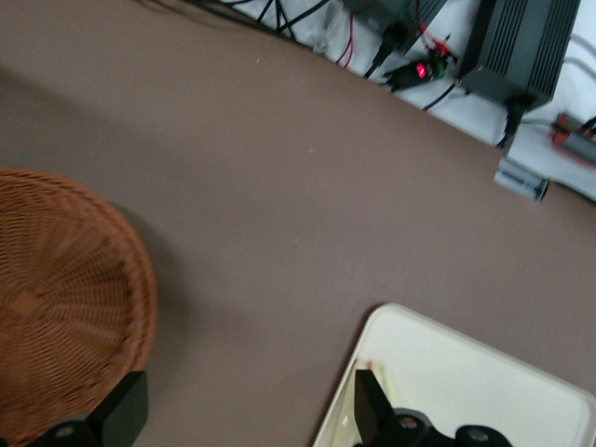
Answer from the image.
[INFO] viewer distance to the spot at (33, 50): 44.3 cm
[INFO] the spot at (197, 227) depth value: 45.3 cm
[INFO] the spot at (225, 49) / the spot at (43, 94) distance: 23.2 cm
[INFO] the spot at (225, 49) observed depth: 48.2 cm
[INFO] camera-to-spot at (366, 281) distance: 48.1 cm
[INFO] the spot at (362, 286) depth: 48.0 cm
